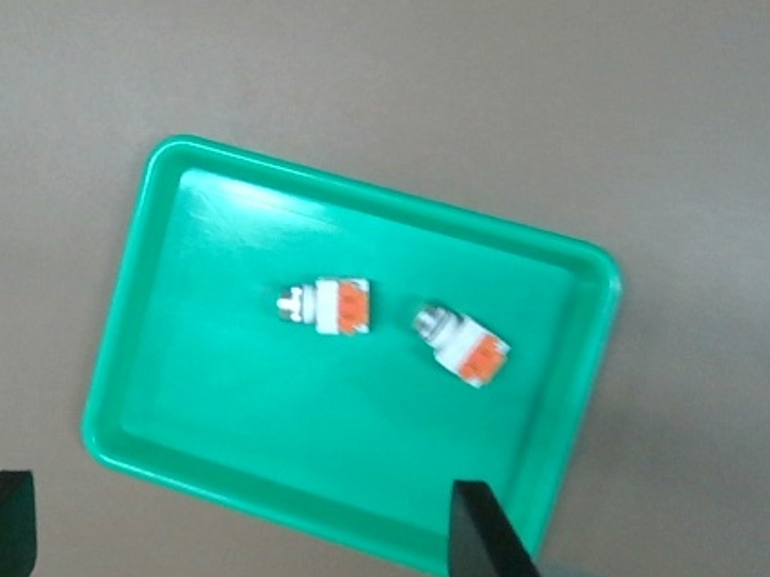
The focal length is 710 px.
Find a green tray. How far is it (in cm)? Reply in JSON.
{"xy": [228, 392], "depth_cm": 53.0}
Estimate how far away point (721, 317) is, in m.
0.48
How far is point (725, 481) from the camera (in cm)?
49.0
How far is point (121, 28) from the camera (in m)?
0.52
